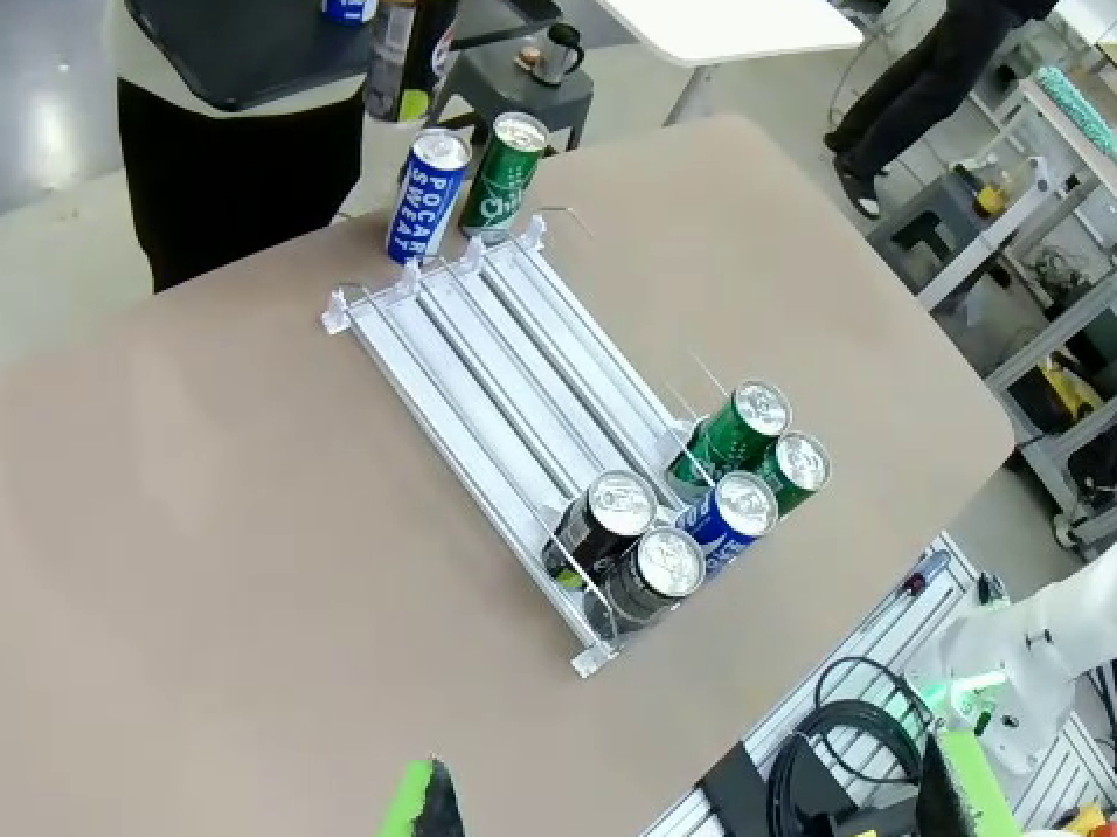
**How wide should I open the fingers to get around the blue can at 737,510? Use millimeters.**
roughly 64 mm

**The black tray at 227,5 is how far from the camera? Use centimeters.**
roughly 59.4 cm

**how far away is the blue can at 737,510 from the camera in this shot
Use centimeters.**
roughly 60.4 cm

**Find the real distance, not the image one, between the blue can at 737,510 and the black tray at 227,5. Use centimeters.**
roughly 61.9 cm

